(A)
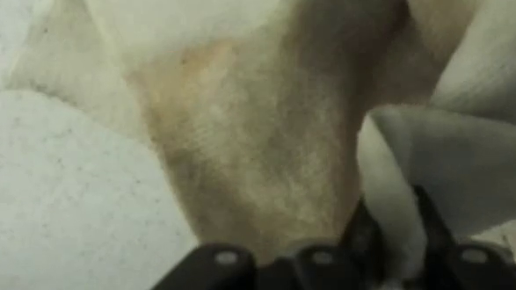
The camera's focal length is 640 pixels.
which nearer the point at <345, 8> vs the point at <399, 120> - The point at <399, 120>
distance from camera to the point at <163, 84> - 219 millimeters
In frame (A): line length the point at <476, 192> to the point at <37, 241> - 230 millimeters
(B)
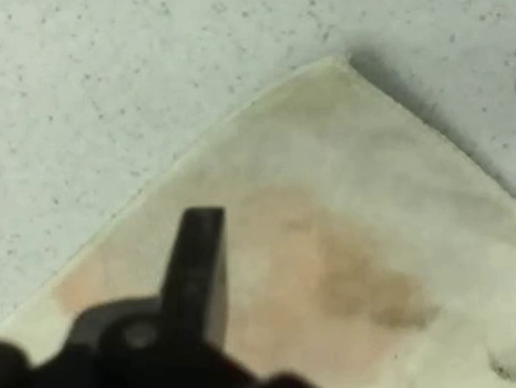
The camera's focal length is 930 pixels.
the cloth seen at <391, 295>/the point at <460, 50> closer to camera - The point at <460, 50>
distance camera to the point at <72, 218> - 359 millimeters
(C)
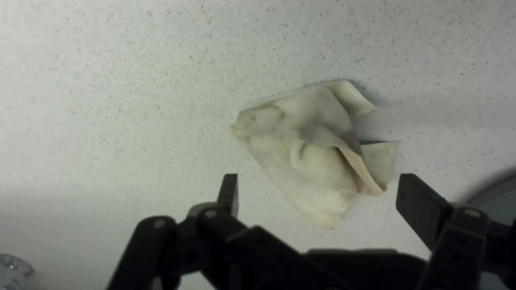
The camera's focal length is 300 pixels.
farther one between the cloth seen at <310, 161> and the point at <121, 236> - The point at <121, 236>
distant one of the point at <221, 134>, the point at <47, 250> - The point at <47, 250>
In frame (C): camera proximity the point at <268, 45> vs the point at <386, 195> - The point at <268, 45>
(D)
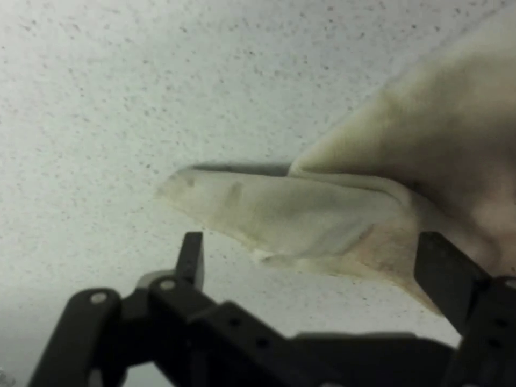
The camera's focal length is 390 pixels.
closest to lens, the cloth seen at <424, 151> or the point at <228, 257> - The cloth seen at <424, 151>
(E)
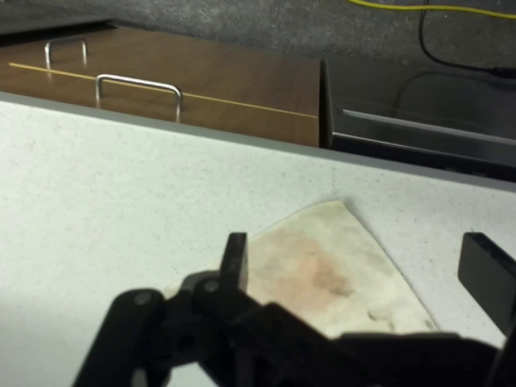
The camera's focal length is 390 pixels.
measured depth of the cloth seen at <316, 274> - 430 millimeters
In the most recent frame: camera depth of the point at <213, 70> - 729 millimeters
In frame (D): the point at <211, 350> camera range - 89 millimeters
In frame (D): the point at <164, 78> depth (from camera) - 200 millimeters
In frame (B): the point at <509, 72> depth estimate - 315 millimeters
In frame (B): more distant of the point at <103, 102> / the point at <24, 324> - The point at <24, 324>
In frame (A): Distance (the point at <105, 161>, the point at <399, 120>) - 153 millimeters
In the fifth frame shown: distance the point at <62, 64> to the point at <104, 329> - 626 millimeters
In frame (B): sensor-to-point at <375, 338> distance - 378 millimeters
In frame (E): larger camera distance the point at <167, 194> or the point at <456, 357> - The point at <167, 194>
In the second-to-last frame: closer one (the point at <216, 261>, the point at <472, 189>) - The point at <472, 189>
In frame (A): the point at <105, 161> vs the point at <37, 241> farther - The point at <37, 241>
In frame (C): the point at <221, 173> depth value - 379 millimeters
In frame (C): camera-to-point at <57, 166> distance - 399 millimeters
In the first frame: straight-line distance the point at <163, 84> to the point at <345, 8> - 68 millimeters
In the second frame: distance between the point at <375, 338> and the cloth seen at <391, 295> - 23 millimeters
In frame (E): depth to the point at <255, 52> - 999 millimeters
